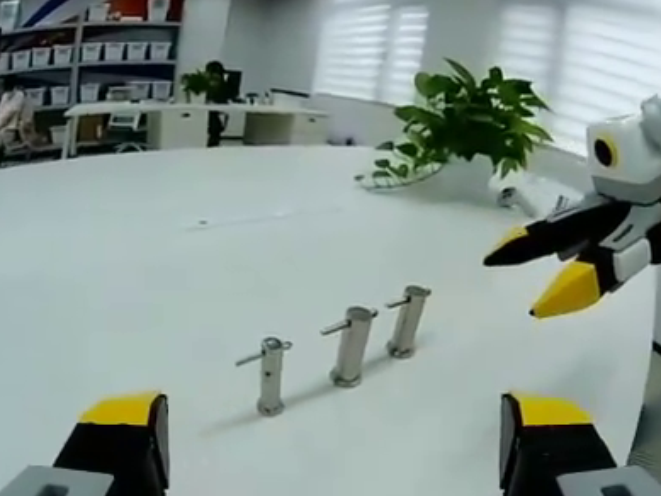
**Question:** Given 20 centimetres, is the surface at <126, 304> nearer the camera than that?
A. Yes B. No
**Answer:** B. No

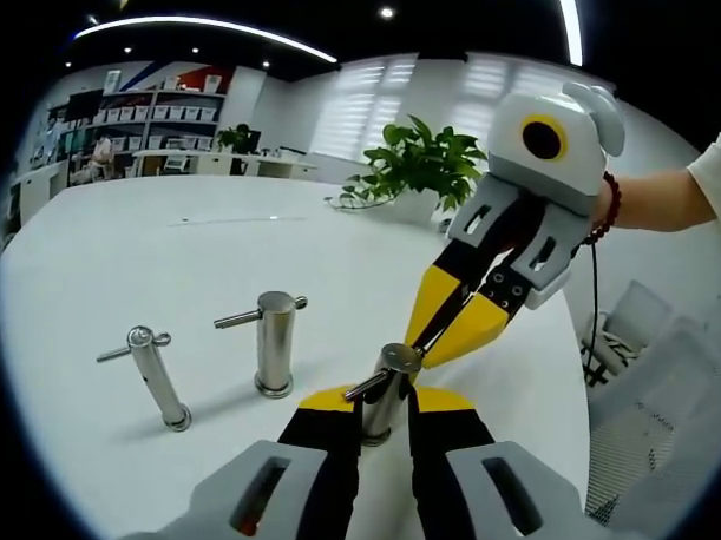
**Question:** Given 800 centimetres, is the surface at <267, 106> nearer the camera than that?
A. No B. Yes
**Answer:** B. Yes

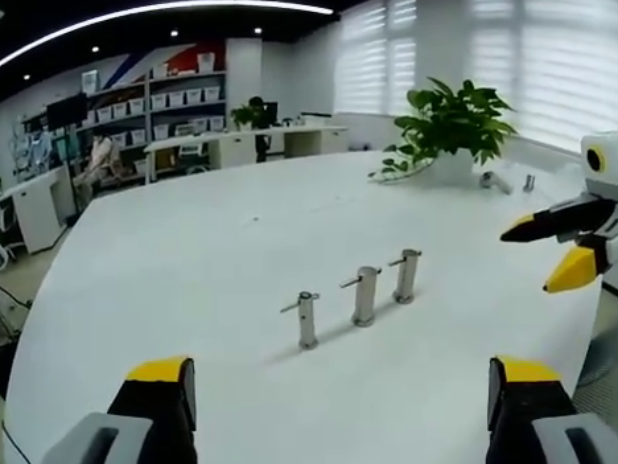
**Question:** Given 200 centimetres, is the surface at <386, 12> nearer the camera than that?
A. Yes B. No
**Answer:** B. No

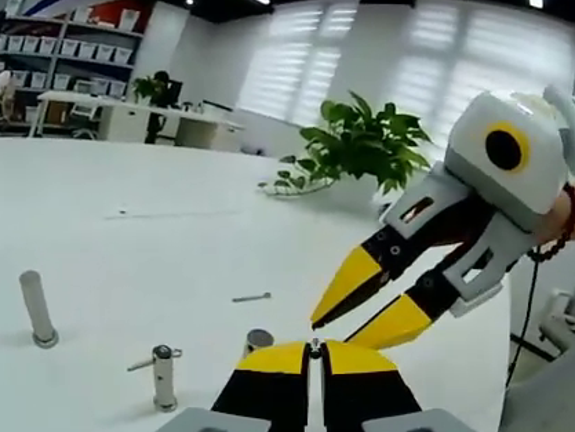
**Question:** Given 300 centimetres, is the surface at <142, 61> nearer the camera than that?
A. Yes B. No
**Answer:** B. No

